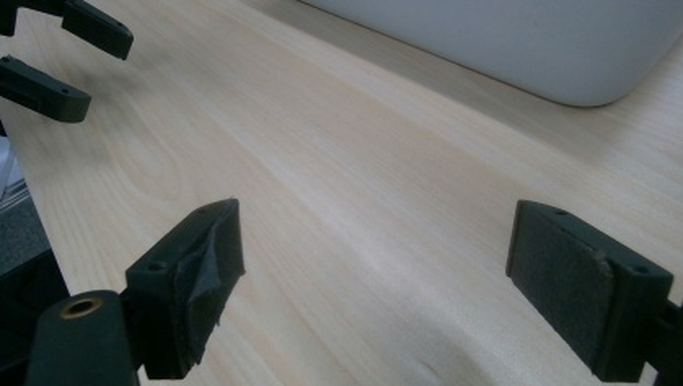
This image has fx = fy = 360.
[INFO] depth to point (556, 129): 7.5 inches
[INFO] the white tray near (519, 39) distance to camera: 7.3 inches
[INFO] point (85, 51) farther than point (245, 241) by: 5.2 inches
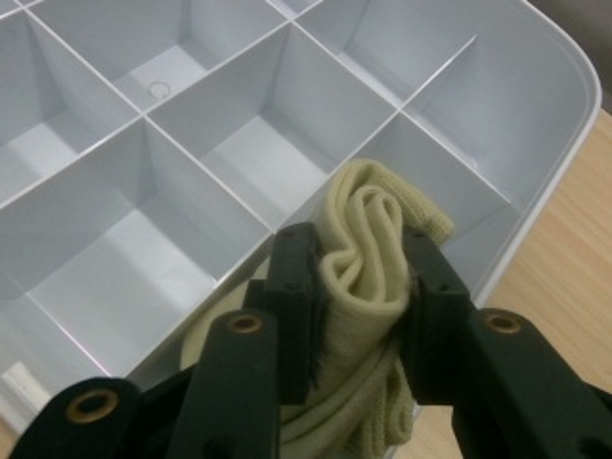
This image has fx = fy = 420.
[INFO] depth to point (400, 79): 9.6 inches
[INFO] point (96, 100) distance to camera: 6.4 inches
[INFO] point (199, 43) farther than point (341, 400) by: 5.6 inches
